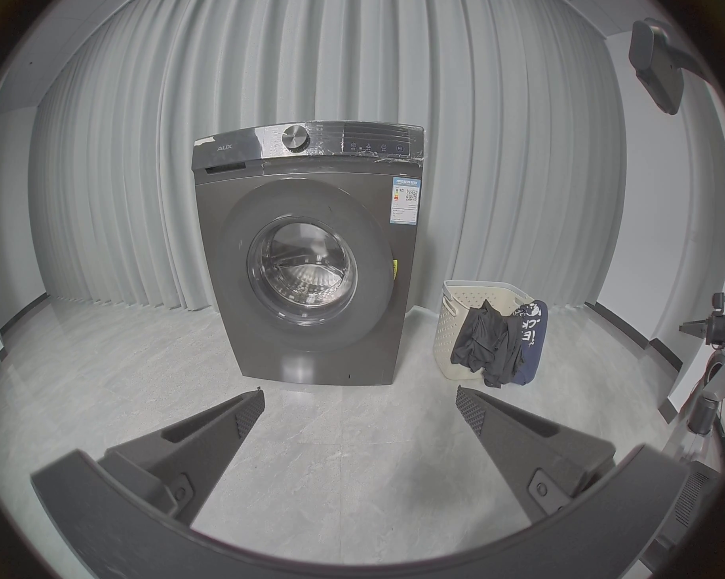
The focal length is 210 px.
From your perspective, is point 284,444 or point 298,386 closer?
point 284,444

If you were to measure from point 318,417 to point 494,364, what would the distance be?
2.105 feet

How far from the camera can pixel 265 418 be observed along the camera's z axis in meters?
0.583

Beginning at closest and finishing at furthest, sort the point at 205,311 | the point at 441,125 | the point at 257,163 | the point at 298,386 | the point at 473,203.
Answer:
the point at 257,163, the point at 298,386, the point at 441,125, the point at 473,203, the point at 205,311

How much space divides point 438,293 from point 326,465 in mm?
1024

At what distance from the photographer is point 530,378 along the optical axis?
0.661 meters

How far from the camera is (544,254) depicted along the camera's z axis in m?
1.138

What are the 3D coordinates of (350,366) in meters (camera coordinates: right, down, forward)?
(-0.041, 0.265, 0.681)

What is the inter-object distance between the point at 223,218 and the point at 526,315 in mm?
1003

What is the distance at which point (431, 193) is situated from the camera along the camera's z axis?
99.9 centimetres

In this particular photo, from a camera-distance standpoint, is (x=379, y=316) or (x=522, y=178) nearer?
(x=379, y=316)

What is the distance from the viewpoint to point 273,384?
0.717 m

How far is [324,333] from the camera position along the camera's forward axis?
0.576m

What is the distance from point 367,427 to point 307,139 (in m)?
0.819

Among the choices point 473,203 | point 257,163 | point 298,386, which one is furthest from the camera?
point 473,203

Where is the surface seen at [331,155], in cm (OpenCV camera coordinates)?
(-6.7, -29.6, 40.3)

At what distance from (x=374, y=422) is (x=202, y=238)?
77.3cm

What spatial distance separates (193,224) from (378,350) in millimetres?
1172

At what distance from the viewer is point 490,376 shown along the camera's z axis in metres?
0.691

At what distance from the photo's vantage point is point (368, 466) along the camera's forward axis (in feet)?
1.563

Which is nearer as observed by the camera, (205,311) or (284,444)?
(284,444)

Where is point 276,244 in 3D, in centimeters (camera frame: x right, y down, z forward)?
(-23.7, -12.4, 53.6)

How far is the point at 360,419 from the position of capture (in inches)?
24.45
